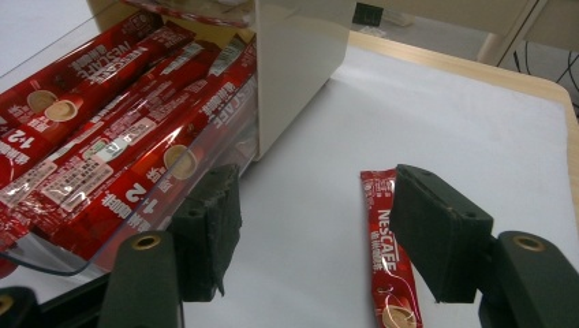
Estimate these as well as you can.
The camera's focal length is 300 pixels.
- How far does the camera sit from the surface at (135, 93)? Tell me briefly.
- The surface at (135, 93) sits 0.174 m from the camera.
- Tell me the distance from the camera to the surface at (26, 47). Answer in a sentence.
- Along the camera's viewing axis, the surface at (26, 47) is 0.313 m out.
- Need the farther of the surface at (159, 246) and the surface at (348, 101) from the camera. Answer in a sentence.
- Of the pair the surface at (159, 246) and the surface at (348, 101), the one farther out is the surface at (348, 101).
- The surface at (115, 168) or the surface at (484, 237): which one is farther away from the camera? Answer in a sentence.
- Depth comparison of the surface at (115, 168) and the surface at (484, 237): the farther is the surface at (115, 168).
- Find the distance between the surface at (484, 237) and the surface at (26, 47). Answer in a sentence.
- Between the surface at (484, 237) and the surface at (26, 47), the distance is 0.429 m.
